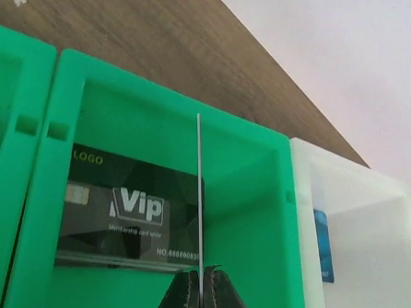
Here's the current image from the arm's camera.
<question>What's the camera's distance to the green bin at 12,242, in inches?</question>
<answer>4.1 inches</answer>
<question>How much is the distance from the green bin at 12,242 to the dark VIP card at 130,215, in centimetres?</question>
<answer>8.3 centimetres</answer>
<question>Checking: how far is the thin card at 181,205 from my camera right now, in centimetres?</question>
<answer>20.4 centimetres</answer>
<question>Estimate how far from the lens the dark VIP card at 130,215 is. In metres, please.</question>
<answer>0.185 metres</answer>
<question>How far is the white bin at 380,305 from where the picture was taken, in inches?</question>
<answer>9.6 inches</answer>
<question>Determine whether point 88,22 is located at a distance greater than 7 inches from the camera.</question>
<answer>yes</answer>
